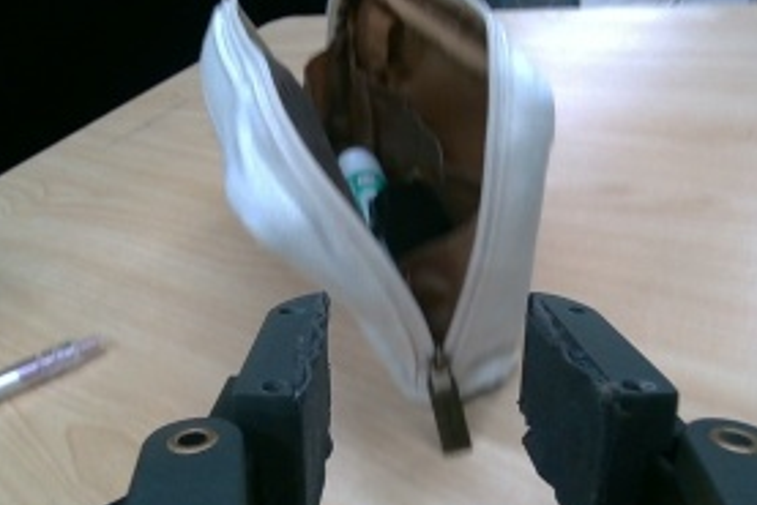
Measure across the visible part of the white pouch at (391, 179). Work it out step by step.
Actual size ≈ 8.3 cm
Opposite edges: (296, 266), (523, 61)
Size in the image = √((523 − 296)² + (266 − 61)²) = 306 px
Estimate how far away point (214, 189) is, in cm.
37.4
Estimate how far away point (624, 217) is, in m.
0.263
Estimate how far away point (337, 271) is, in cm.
15.9
